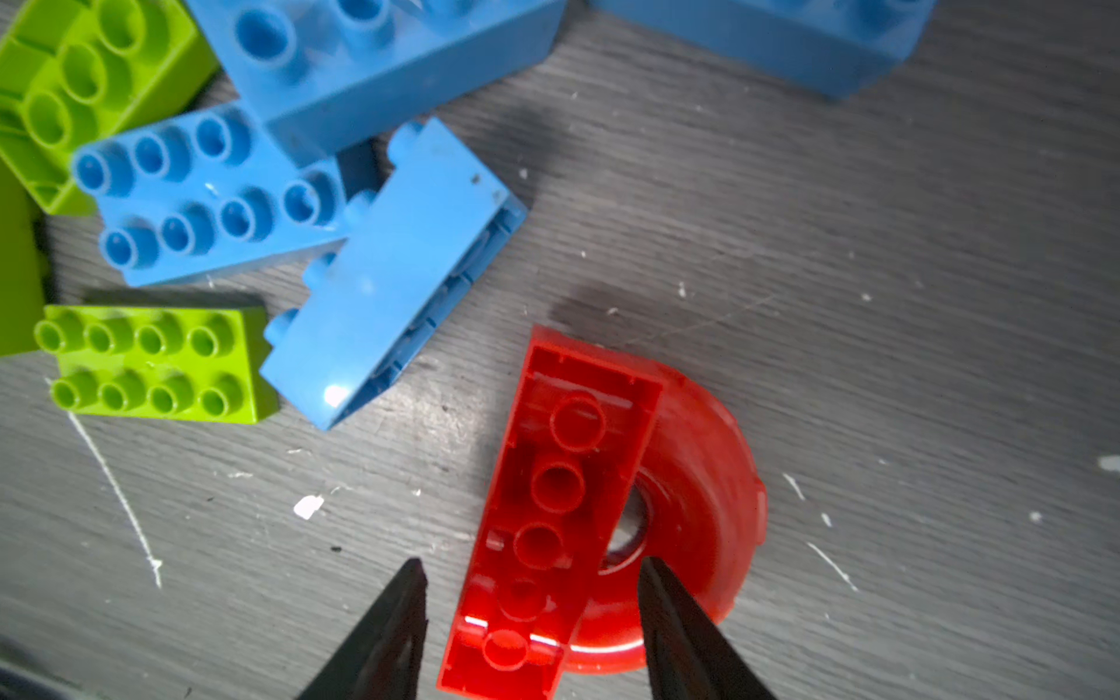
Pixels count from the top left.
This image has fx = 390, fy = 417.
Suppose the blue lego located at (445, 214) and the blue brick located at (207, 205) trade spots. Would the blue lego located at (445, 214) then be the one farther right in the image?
No.
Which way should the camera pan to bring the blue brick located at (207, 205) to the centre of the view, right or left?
Left.
